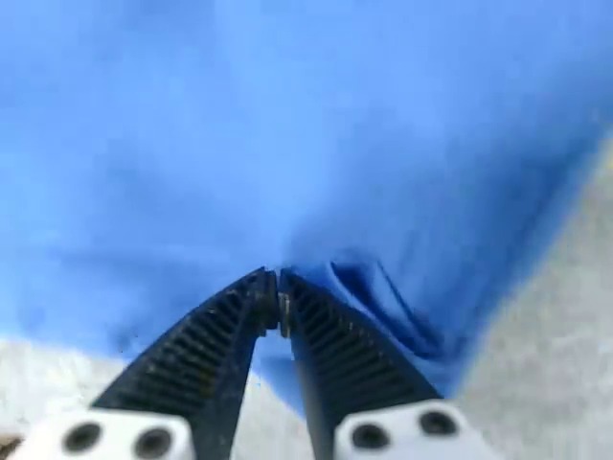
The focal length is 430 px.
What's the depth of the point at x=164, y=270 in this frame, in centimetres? 16.4cm.
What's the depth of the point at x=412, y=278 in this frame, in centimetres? 15.0cm.
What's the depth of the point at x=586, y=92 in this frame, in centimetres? 11.6cm.
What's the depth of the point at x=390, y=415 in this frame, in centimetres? 7.7cm.
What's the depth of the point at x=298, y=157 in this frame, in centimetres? 13.5cm.
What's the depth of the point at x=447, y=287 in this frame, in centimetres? 15.1cm.
